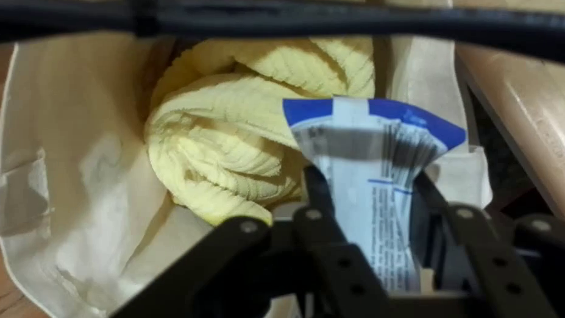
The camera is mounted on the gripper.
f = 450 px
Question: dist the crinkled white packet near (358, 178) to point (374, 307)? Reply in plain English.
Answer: Looks like 7.9 cm.

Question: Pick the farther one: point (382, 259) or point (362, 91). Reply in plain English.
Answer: Point (362, 91) is the farther one.

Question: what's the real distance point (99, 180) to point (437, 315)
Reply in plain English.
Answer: That's roughly 20.3 cm.

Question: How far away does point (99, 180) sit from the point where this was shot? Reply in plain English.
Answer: The depth is 24.5 cm.

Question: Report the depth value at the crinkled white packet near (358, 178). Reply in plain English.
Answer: Its depth is about 16.0 cm.

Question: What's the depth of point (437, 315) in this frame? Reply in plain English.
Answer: Roughly 9.2 cm.

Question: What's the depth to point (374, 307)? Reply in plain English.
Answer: Its depth is about 8.4 cm.

